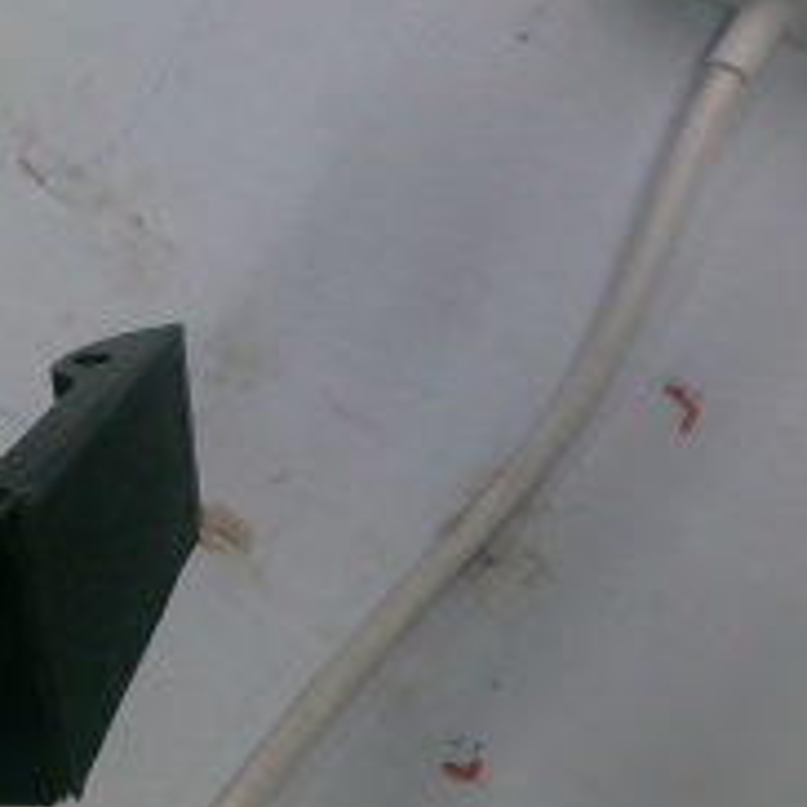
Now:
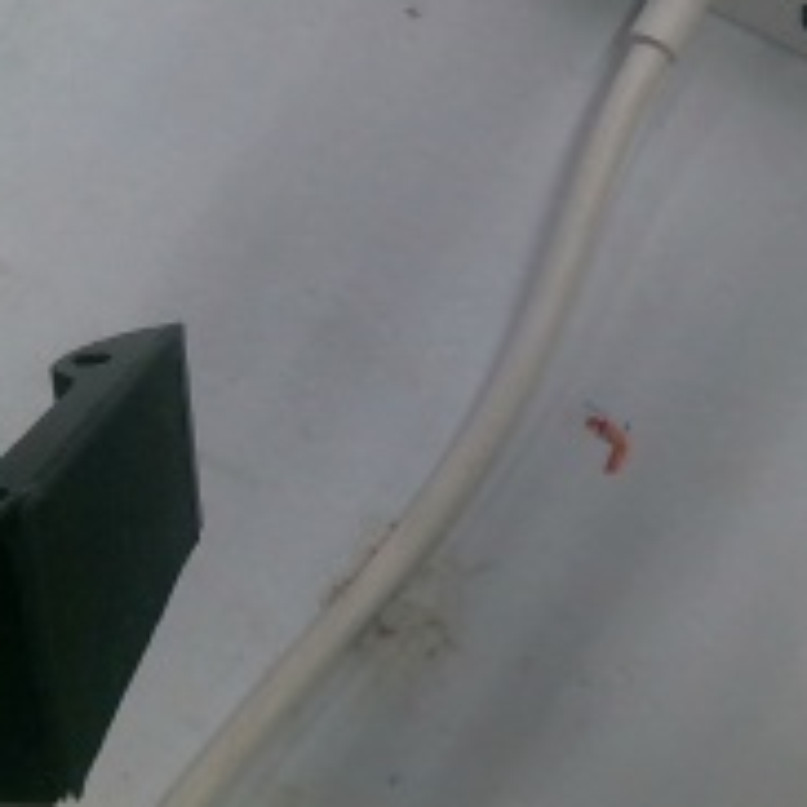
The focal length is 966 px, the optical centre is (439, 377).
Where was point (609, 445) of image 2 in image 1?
[684, 409]
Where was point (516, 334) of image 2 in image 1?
[606, 313]
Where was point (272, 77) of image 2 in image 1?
[402, 92]
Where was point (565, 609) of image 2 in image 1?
[643, 547]
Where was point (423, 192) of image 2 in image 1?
[529, 192]
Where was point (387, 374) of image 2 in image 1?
[496, 345]
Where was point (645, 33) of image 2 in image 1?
[723, 59]
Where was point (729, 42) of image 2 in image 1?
[797, 64]
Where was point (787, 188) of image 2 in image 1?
out of view
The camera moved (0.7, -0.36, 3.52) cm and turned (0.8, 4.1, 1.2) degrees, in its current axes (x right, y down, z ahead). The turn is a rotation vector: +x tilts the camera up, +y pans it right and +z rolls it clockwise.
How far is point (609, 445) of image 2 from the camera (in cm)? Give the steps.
Same point in image 1: (684, 409)
Lens distortion: small
Without the rotation = (684, 409) rotated by (-0.8, -4.1, -1.2) degrees = (612, 418)
Shift in y = 418 - 445 = -27 px
Pixels from centre = 418 - 377 = 41 px
Depth = (focal length × move down - pixels from centre × move ahead) / shift = (966 × (-0.36) - 41 × 3.52) / (-27) = (-347.76 - 144.32) / (-27) = -492.08 / (-27) = 18.2 cm
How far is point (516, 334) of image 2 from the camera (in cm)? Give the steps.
Same point in image 1: (606, 313)
Lens distortion: small
Without the rotation = (606, 313) rotated by (-0.8, -4.1, -1.2) degrees = (534, 324)
Shift in x = 534 - 516 = 18 px
Pixels from centre = 534 - 439 = 95 px
Depth = (focal length × move right - pixels from centre × move ahead) / shift = (966 × 0.7 - 95 × 3.52) / 18 = (676.2 - 334.4) / 18 = 341.8 / 18 = 19.0 cm
